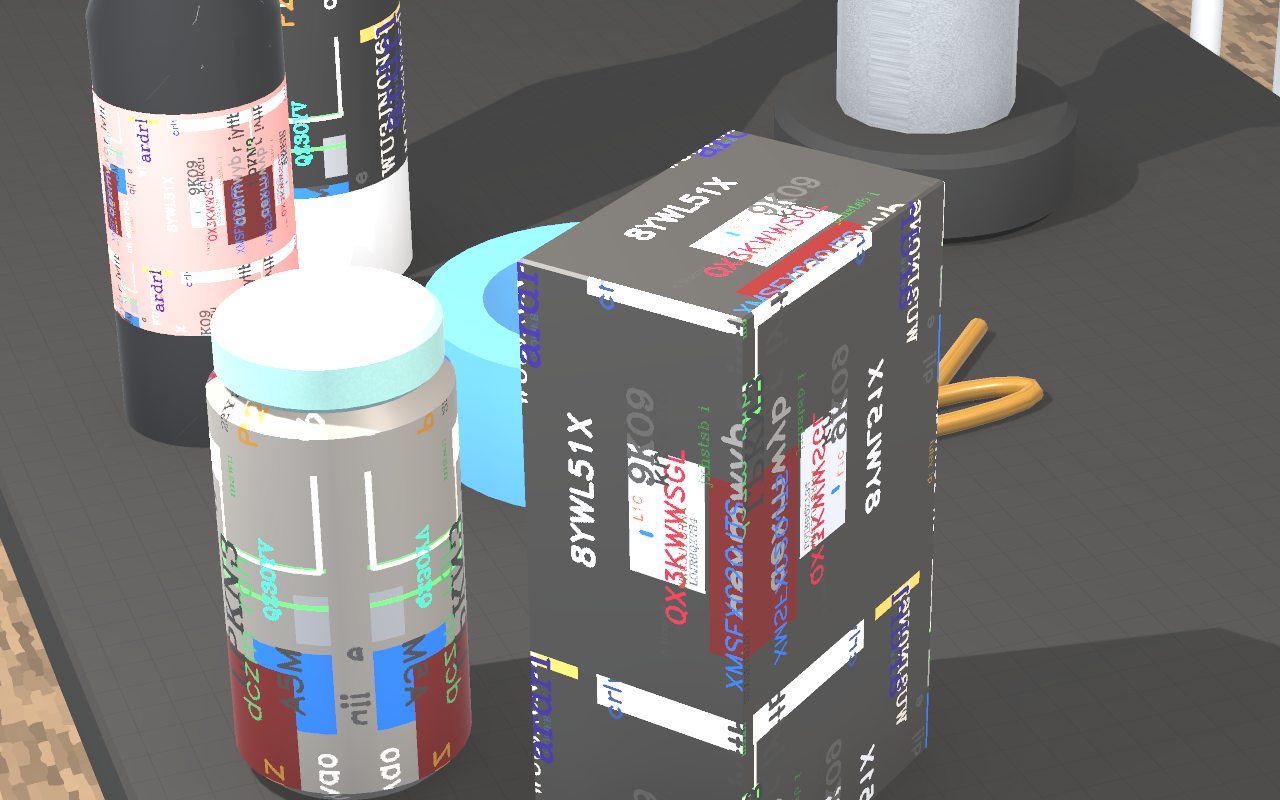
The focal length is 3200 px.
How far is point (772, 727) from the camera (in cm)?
78.5
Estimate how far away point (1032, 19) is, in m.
1.362
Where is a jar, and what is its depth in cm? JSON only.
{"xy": [340, 530], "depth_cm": 80.6}
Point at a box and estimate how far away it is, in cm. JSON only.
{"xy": [733, 479], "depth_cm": 74.2}
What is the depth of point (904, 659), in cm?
84.1
